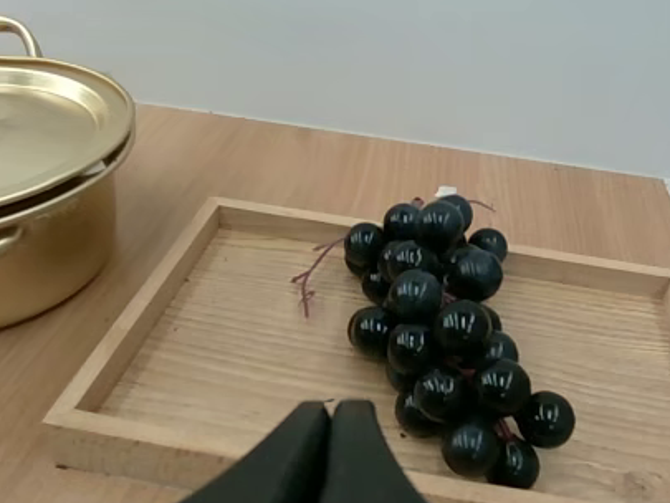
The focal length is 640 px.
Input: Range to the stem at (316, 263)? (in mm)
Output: 338 millimeters.
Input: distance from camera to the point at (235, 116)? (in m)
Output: 0.502 meters.
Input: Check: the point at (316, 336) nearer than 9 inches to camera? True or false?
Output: False.
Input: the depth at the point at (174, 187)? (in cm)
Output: 41.6 centimeters.
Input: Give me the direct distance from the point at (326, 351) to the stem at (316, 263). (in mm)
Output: 61 millimeters.
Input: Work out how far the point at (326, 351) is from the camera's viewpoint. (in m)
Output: 0.291 meters.
